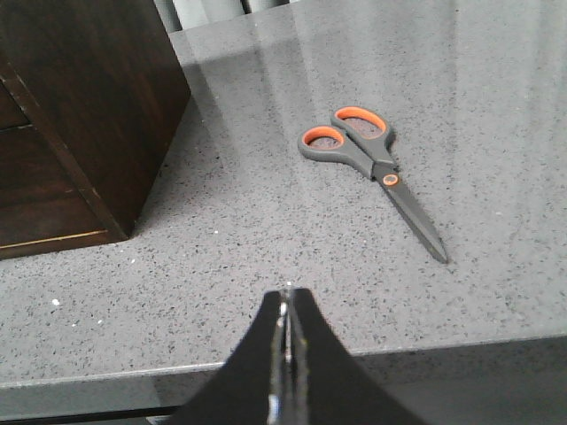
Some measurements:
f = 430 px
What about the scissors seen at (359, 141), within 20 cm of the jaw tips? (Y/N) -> N
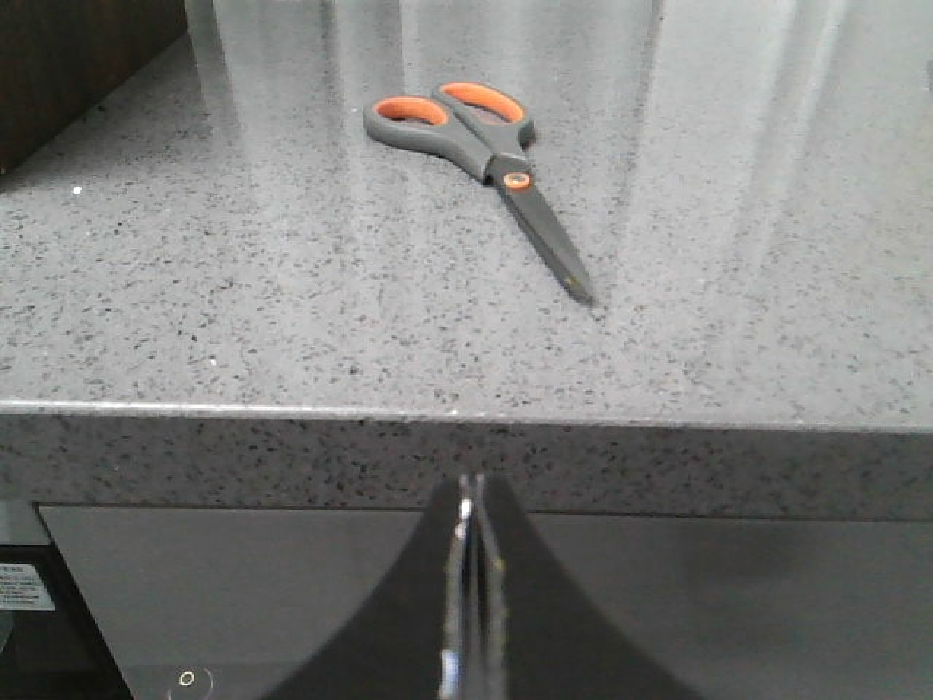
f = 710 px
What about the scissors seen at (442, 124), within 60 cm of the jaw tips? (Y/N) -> Y
